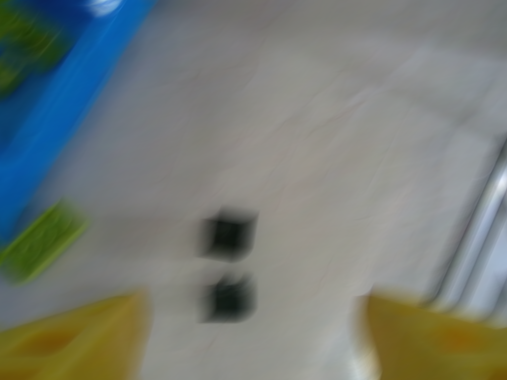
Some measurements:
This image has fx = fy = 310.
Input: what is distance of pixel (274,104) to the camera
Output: around 28.6 centimeters
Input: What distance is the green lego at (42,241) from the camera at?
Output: around 25.8 centimeters
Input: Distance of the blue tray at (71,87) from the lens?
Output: around 23.5 centimeters
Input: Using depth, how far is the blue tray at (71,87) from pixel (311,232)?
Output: around 22.5 centimeters
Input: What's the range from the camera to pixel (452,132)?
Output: around 28.7 centimeters
